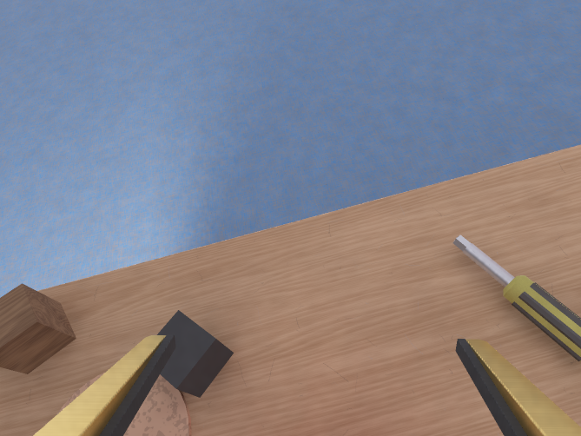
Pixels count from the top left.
What's the horizontal offset of the spot at column 367, row 283 from the tool tip in this view? Right by 3.9 centimeters
Work out how far left or right the block at pixel column 31, row 329 is from the claw. Left by 19.7 centimeters
Distance from the jaw tips to the block at pixel column 193, row 356 along the approach axis? About 10.1 centimeters
From the tips of the fingers, how far forward along the approach axis is the block at pixel column 31, row 329? About 12.6 centimeters
How should I move — left/right, up/down — so the gripper aims at the block at pixel column 193, row 356? Left by 7.6 centimeters, then down by 8.3 centimeters
Could you work out how far sideways the hand must move to line up with the screwdriver at pixel column 542, row 308? Right by 14.2 centimeters
How far must the jaws travel forward to reach the level of the screwdriver at pixel column 542, row 308? About 11.5 centimeters
